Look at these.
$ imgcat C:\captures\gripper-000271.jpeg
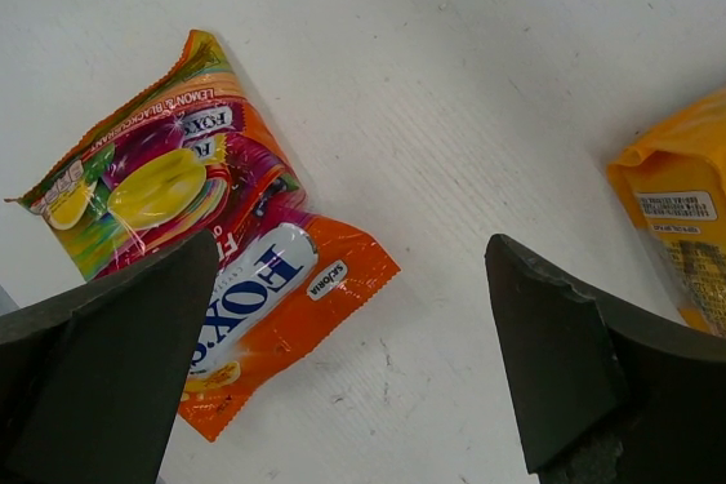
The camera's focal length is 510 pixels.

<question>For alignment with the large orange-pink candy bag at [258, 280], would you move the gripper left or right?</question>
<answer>Left.</answer>
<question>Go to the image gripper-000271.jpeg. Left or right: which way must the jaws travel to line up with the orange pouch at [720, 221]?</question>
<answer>Right.</answer>
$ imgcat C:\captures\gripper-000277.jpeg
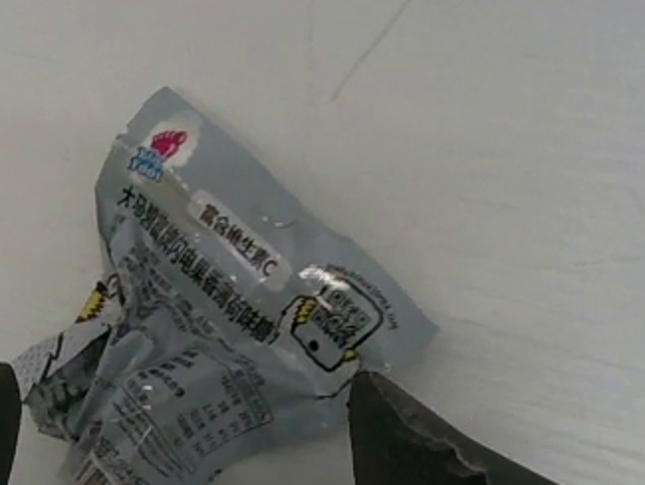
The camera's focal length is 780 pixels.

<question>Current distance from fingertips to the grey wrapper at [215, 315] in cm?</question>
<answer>3.7 centimetres.</answer>
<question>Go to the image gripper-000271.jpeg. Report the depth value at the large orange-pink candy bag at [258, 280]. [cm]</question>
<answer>23.1 centimetres.</answer>
